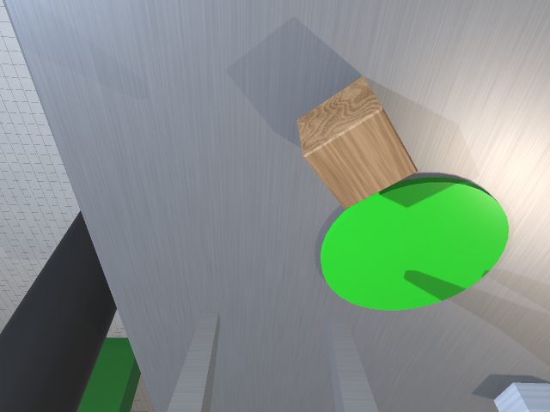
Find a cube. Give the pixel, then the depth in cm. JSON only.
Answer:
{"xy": [353, 145], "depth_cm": 11.5}

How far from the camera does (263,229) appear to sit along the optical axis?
17.7cm

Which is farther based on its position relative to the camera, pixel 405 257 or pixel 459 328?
pixel 459 328

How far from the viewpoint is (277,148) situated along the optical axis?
0.149 metres

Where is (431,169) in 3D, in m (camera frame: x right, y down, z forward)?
(0.069, -0.016, 0.156)

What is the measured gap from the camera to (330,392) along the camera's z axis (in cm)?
29.2

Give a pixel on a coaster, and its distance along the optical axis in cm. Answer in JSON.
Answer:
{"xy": [414, 244], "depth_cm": 18.0}

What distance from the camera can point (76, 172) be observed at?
15.4cm

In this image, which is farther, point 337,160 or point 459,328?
point 459,328

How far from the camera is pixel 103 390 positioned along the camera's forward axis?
3.836 ft

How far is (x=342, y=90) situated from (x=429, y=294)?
13.6 centimetres

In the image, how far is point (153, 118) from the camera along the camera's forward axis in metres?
0.139

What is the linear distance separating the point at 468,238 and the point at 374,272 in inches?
1.97

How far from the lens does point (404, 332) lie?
0.238 meters

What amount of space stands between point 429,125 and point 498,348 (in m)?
0.198

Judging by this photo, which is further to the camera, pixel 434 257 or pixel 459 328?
pixel 459 328

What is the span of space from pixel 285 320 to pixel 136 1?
7.34 inches

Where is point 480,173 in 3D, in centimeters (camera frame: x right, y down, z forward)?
(9.2, -1.4, 15.8)

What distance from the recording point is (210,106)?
136 mm
